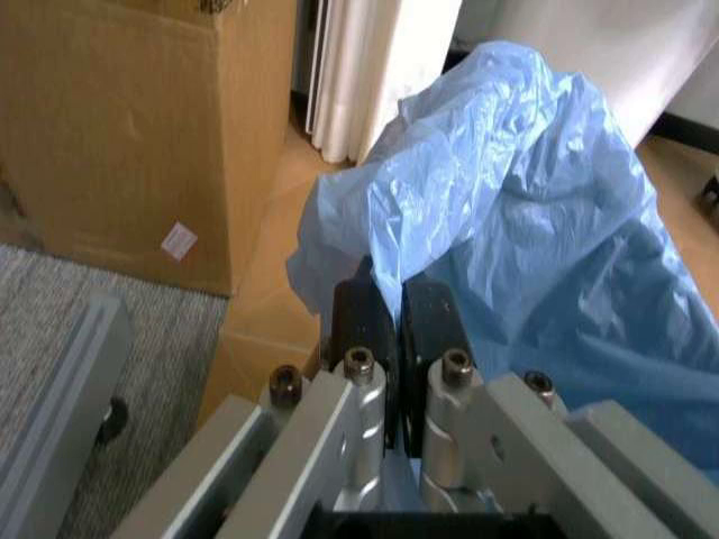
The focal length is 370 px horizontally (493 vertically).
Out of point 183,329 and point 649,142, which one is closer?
point 183,329

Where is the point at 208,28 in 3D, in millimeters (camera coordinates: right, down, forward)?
(-127, -157, 313)

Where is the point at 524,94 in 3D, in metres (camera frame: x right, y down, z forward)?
(0.075, -0.058, 0.160)

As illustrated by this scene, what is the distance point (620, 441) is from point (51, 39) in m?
0.444

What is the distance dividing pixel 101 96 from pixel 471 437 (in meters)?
0.413

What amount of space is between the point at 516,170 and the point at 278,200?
497 millimetres

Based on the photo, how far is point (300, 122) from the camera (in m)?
0.761

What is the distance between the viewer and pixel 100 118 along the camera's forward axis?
36.4cm

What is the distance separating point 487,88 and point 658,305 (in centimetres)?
16.0

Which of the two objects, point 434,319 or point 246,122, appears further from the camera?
point 246,122

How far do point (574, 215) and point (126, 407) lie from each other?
0.473 m

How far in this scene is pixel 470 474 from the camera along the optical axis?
0.088 metres

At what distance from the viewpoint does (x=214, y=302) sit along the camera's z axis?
51.5 centimetres

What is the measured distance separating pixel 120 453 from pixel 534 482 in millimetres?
462

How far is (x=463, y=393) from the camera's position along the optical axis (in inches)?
3.40

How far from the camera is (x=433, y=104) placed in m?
0.158

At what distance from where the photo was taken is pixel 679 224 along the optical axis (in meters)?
0.926

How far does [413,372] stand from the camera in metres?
0.096

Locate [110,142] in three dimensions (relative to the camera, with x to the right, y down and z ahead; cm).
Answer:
(-25.7, -10.0, 37.9)

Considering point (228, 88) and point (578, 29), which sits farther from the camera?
point (578, 29)

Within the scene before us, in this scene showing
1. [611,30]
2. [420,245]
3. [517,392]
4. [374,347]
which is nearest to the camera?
[517,392]

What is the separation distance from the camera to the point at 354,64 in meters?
0.611

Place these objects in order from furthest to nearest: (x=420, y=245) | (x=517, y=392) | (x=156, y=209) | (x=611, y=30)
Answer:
(x=611, y=30), (x=156, y=209), (x=420, y=245), (x=517, y=392)
